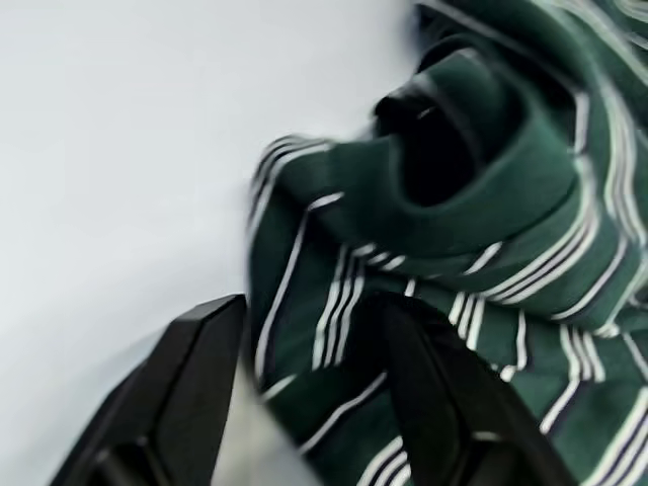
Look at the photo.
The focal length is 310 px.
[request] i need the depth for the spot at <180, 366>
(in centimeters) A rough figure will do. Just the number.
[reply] 6
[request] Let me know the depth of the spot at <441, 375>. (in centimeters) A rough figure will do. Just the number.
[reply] 6
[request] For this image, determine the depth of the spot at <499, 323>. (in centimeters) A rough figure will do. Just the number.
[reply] 10
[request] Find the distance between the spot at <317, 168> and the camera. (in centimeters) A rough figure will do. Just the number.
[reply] 9
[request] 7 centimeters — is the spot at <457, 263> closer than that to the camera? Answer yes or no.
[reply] no
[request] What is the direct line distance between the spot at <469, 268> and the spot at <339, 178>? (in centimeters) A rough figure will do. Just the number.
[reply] 5
